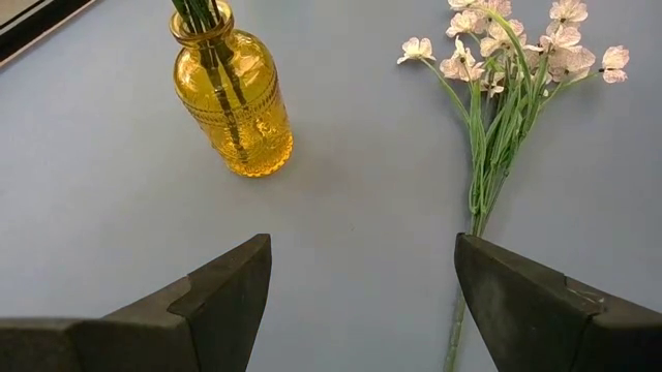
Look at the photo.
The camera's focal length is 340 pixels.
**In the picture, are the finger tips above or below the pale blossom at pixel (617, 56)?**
below

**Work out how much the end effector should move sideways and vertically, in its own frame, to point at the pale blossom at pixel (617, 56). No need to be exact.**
23 centimetres to the right; 7 centimetres up

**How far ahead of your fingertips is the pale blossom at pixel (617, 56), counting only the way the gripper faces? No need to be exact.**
20 centimetres

